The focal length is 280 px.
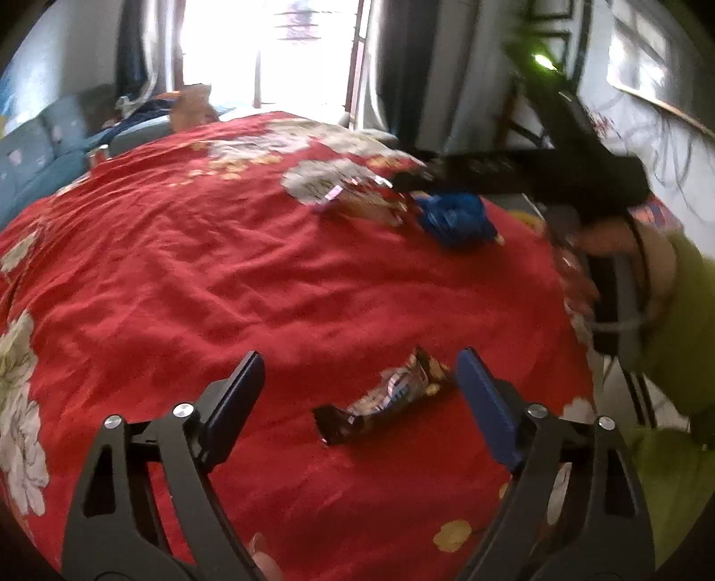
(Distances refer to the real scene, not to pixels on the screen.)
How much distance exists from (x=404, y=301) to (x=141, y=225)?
253 millimetres

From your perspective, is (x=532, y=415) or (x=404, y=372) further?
(x=404, y=372)

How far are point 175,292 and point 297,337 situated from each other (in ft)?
0.31

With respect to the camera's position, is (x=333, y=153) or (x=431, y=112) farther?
(x=431, y=112)

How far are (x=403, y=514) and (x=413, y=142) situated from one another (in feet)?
7.25

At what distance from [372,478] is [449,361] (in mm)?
81

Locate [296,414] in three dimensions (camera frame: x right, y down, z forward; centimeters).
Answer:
(-3.0, 6.3, 12.1)

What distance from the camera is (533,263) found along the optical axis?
0.23 m

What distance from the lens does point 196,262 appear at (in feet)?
0.61

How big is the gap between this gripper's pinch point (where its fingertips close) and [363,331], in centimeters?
3.2

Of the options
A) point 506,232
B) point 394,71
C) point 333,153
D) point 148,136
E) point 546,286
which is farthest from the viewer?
point 394,71

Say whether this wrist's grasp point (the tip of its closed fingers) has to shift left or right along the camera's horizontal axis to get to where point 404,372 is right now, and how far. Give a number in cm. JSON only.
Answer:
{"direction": "right", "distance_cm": 2.4}

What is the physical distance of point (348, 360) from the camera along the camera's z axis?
0.15 metres

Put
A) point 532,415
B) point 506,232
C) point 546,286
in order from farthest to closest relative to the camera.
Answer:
point 506,232
point 546,286
point 532,415

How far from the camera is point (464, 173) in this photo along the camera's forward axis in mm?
132

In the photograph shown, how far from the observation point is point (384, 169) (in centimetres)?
32.6

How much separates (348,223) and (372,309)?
0.309ft

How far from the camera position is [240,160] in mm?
324

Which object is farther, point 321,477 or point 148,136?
point 148,136

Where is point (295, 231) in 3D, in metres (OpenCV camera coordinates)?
(-0.052, -0.045, 0.225)

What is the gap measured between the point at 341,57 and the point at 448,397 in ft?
7.89

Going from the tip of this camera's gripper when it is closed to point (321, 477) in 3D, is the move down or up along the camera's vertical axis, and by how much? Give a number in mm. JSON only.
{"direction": "down", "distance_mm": 51}

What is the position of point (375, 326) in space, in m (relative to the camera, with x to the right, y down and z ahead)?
(0.011, 0.026, 0.165)

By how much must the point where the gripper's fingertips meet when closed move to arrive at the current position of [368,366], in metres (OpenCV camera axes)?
(0.006, 0.010, 0.014)

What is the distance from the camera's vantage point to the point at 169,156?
0.34 meters

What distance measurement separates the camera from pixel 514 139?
1.45 metres

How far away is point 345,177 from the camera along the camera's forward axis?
304 mm
